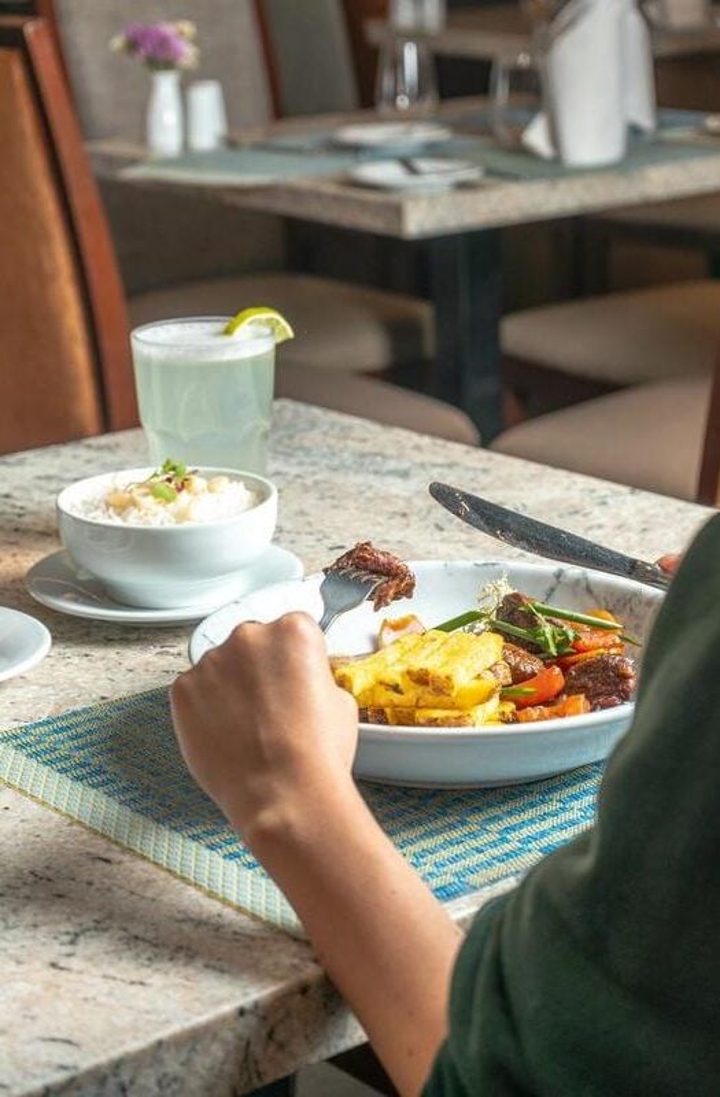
**Question:** Please estimate the real-world length of the lomo saltado dish, taking its longest visible dimension. Answer in a sentence.
**Answer:** Lengthwise, the lomo saltado dish comes in at around 0.5 ft.

**Question:** What distance is the glass of lemonade at 205,391 from the camera at? Answer in a sentence.
**Answer:** The glass of lemonade at 205,391 lies at roughly 6.2 ft from the camera.

**Question:** How long is the small white side plate at 102,608, measured along its longest visible side? Answer in a sentence.
**Answer:** The estimated length of the small white side plate at 102,608 is 0.5 ft.

**Question:** Need to know how long the white rice bowl is before moving on. Answer in a sentence.
**Answer:** Along its longest axis, the white rice bowl measures 0.4 ft.

**Question:** Is the glass of lemonade at 205,391 small enough across to fit a 0.1 ft opening? (Y/N)
**Answer:** N

**Question:** Tell me the distance from the camera to the small white side plate at 102,608. Answer in a sentence.
**Answer:** The picture puts the small white side plate at 102,608 at a depth of 5.5 ft.

**Question:** Pick the nearer of the white plate of food at 490,738 and the white rice bowl. Answer in a sentence.
**Answer:** In this photo, of the white plate of food at 490,738 and the white rice bowl, the one closer to the camera is the white plate of food.

